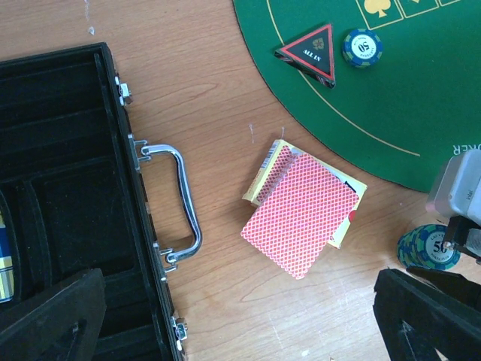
How far is the polished metal handle from the end of the gripper fingers?
roughly 0.163 m
Tell me the along-axis distance from the gripper's tips to the black case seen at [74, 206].
roughly 0.152 m
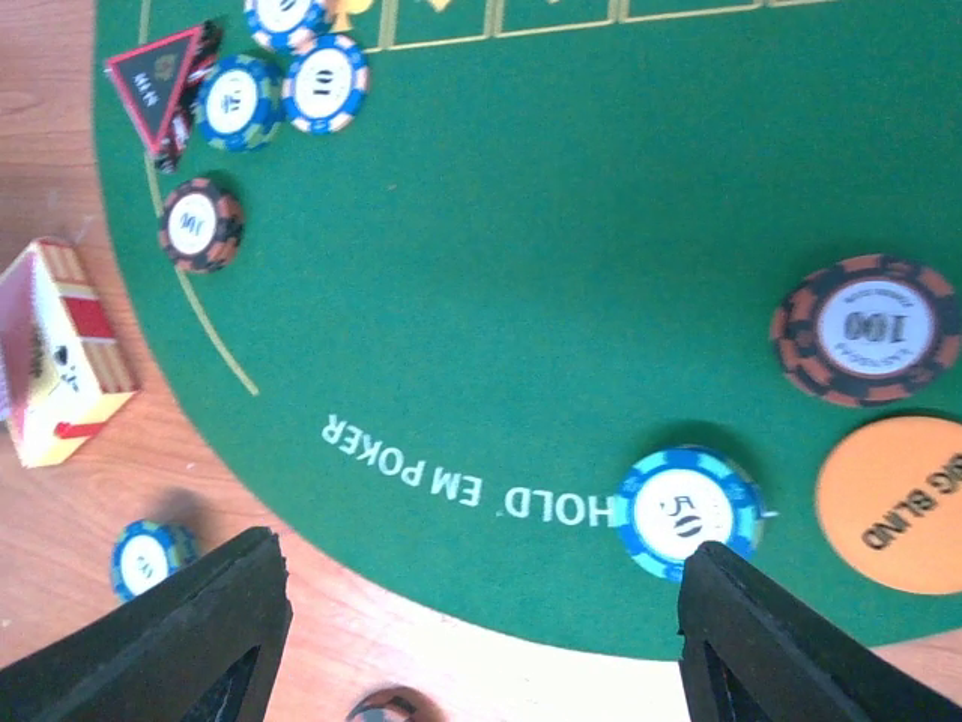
How far is the blue disc seen at [683, 497] from the end of the gripper fingers?
roughly 0.099 m
